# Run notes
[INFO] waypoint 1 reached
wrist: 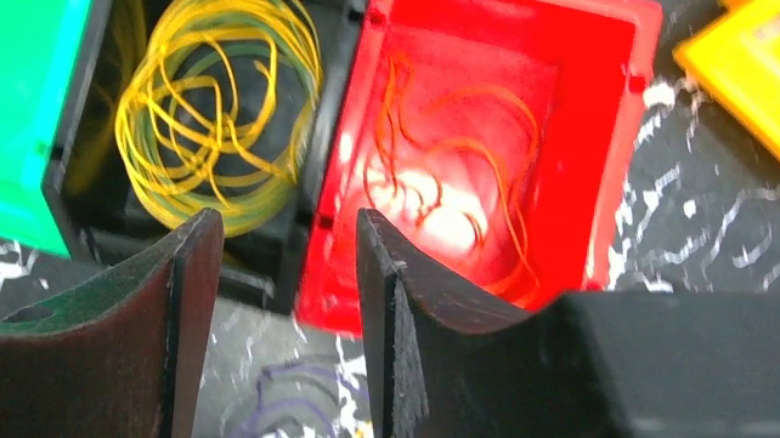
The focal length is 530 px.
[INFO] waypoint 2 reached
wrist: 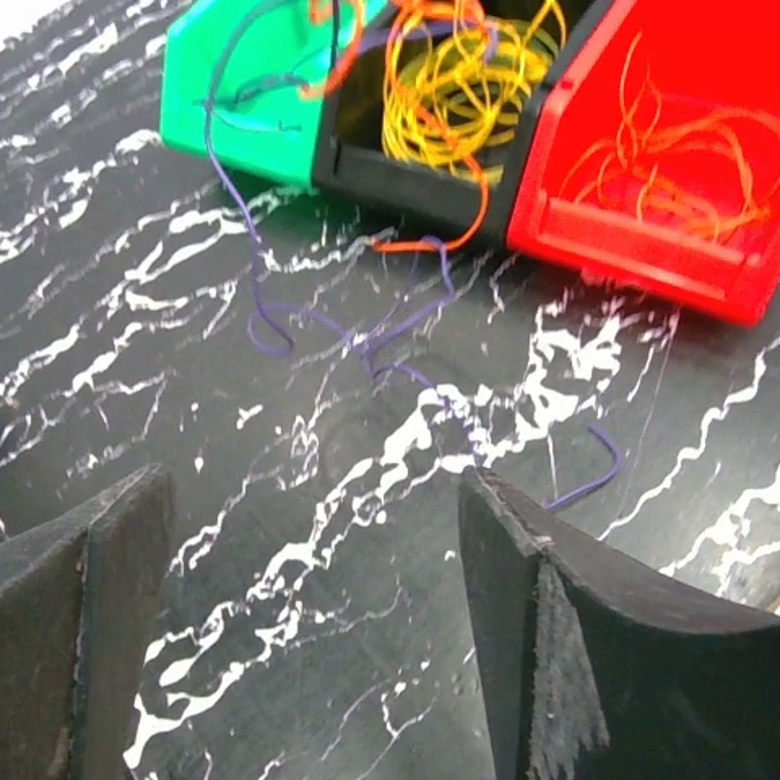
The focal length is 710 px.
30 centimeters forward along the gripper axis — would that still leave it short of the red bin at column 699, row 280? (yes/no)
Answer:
No
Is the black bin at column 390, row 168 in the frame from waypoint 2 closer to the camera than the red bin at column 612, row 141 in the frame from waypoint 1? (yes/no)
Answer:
No
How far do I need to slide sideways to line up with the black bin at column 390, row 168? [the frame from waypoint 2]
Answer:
Right by 3.3 centimeters
